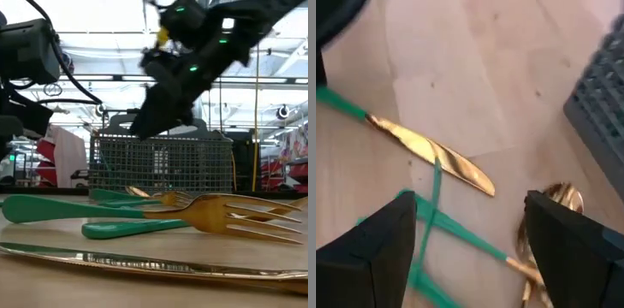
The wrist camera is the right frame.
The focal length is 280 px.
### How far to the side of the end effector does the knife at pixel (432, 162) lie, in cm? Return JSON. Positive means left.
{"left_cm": 1.8}

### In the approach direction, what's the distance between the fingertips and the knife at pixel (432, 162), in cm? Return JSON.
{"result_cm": 12.0}

